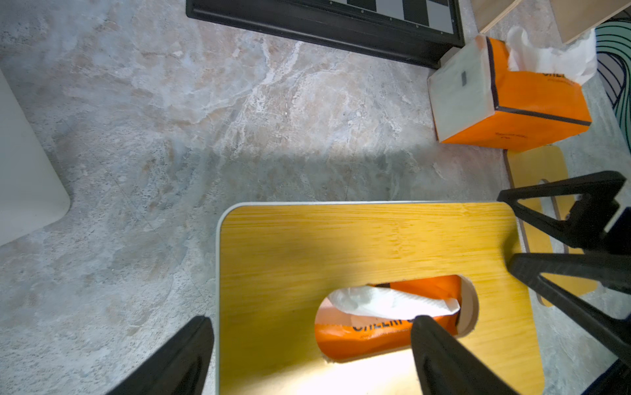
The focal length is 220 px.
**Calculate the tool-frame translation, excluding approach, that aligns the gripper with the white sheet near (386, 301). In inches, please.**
right by 1.9 in, then down by 1.2 in

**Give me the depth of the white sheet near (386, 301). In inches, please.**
approximately 5.7 in

